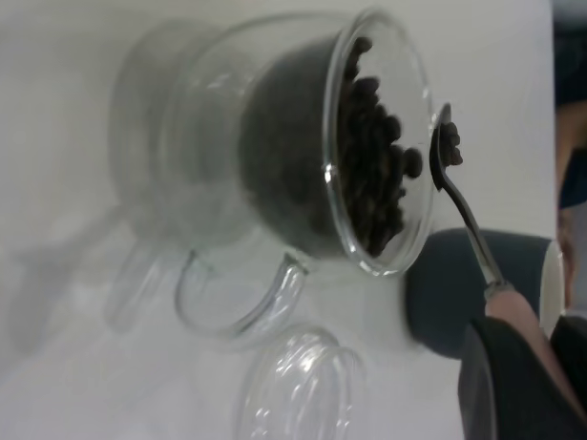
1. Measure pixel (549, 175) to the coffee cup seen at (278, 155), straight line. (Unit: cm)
76.4 centimetres
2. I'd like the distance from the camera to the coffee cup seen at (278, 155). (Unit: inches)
7.5 inches
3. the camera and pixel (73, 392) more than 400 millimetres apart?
no
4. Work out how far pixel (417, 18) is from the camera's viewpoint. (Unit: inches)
17.1 inches
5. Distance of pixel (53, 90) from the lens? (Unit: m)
0.185 metres
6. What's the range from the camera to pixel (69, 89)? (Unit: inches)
7.4 inches
